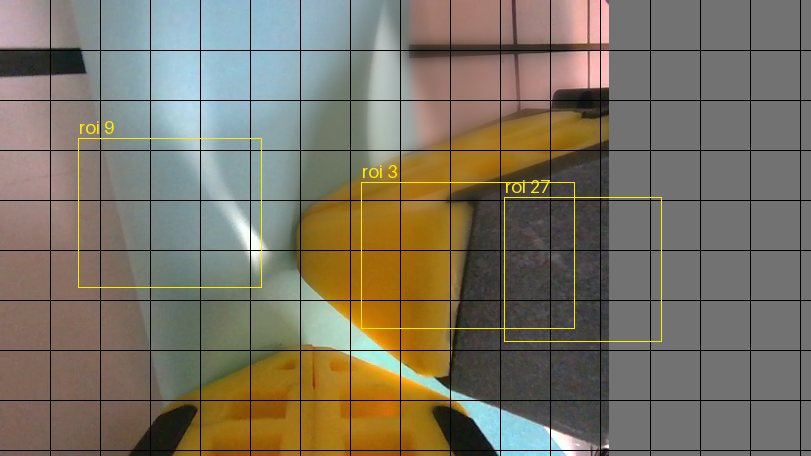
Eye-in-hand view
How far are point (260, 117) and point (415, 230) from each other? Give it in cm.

4.2 centimeters

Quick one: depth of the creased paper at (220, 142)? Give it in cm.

7.6 centimeters

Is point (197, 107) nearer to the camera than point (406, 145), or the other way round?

Point (197, 107)

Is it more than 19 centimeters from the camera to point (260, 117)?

No

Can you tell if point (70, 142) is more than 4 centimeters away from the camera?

Yes

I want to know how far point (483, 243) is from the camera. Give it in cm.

5.8 centimeters

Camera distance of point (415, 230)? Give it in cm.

6.2 centimeters

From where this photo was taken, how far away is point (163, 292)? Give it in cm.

7.2 centimeters

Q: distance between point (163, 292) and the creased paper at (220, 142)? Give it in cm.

3.1 centimeters

